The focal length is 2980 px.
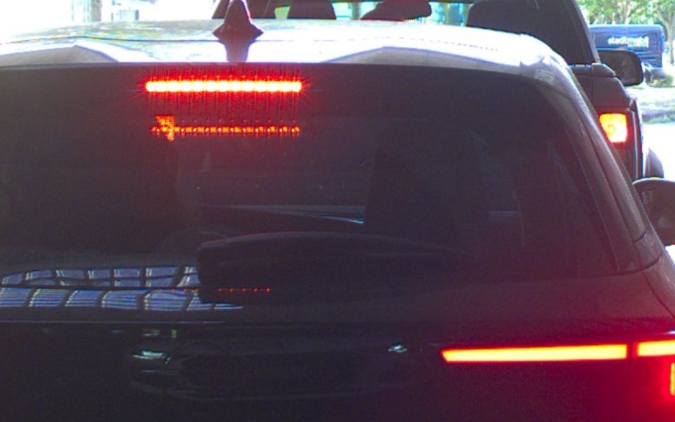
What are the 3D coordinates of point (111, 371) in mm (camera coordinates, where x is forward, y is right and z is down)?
(4353, -325, 230)

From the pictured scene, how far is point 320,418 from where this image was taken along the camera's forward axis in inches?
173

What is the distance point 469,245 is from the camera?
462 cm

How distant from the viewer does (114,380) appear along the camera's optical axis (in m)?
4.35

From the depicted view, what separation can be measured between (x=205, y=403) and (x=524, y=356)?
1.54 ft

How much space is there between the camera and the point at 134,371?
4379mm

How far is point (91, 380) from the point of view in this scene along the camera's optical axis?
14.3 feet

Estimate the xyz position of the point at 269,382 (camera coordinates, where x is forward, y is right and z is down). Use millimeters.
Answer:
(4283, -96, 242)

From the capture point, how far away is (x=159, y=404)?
4.40m

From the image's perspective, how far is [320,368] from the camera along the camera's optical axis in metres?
4.29

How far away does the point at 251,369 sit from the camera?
432 cm

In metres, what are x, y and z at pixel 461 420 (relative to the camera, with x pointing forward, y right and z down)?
(4.41, 0.18, 0.31)

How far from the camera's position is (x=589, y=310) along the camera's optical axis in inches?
175
